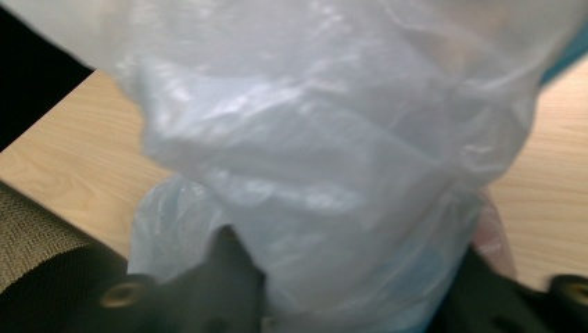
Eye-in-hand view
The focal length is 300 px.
- Can you tell how far pixel (81, 218) is from the camera? I need it in m.
= 0.323
- Which sits in front relative to the camera, pixel (100, 179) or pixel (516, 207)?
= pixel (516, 207)
- Say which is nearer to the lens: pixel (533, 156) or pixel (143, 188).
= pixel (533, 156)
- Not the pixel distance, the real one: how far is pixel (544, 171) from pixel (143, 188)? I need it in m.
= 0.355
- What's the distance to pixel (93, 222) from the camera position? I need it in m.
= 0.313
